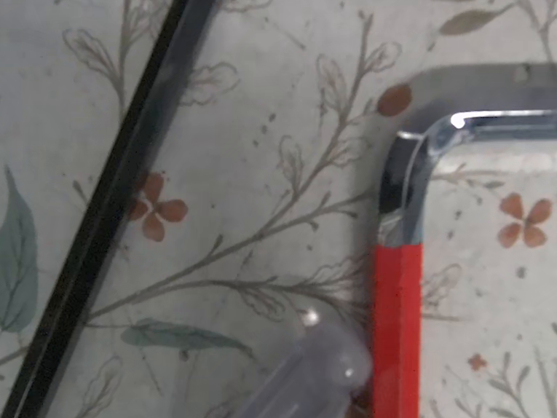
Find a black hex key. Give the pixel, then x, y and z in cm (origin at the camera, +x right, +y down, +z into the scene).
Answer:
(101,242), at (-3.9, 0.7, 10.6)

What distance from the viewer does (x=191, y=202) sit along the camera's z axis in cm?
11.1

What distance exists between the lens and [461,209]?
11.3cm

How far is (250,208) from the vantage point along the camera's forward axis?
4.39 inches

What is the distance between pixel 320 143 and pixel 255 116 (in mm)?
15

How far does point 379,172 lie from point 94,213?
6.3 centimetres

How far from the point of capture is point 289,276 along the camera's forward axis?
11.2 cm

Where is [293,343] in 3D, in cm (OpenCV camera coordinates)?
(0.3, 3.0, 11.3)

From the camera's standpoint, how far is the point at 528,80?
11.2 centimetres

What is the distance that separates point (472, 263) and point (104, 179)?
0.274 ft

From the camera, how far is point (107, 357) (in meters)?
0.112

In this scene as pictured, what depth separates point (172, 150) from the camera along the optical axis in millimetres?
111

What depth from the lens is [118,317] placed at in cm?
11.2

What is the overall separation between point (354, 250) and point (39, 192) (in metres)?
0.073

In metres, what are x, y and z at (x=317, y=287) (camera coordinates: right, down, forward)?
(0.009, 0.017, 0.113)
